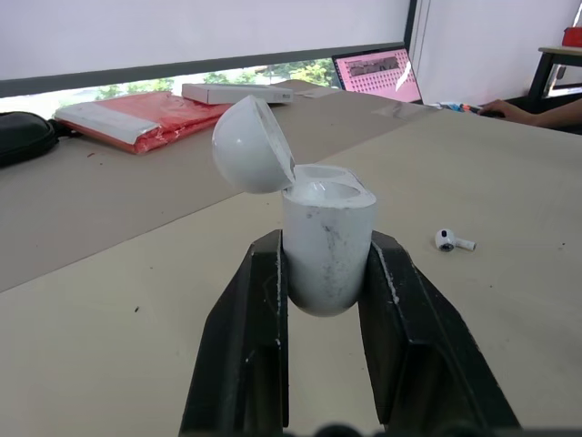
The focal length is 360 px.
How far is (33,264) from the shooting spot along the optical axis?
23.7cm

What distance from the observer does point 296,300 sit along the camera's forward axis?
0.272 ft

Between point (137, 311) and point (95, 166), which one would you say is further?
point (95, 166)

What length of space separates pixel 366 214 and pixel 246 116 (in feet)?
0.106

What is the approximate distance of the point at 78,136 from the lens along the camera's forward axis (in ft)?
1.637

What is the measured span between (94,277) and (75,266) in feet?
0.071

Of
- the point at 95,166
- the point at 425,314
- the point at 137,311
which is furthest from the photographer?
the point at 95,166

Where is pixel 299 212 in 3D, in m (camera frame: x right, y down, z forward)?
(0.001, -0.001, 0.074)

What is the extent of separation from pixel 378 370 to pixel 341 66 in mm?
1041

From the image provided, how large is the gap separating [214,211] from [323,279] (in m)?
0.230

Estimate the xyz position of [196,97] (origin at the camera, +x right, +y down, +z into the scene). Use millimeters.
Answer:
(-151, -189, 561)

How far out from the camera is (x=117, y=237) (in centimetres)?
26.3

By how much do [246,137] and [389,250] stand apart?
0.039 meters

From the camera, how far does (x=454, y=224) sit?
265 mm

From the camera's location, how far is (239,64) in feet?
3.087

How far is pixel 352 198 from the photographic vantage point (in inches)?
3.07

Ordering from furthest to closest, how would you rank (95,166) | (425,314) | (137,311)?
(95,166)
(137,311)
(425,314)

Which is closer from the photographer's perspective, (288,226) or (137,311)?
(288,226)

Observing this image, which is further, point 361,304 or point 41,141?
point 41,141

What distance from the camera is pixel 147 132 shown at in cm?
43.6

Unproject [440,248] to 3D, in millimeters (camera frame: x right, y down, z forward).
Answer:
(99, 21, 240)

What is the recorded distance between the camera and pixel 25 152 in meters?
0.418

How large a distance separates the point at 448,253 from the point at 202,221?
0.181 meters
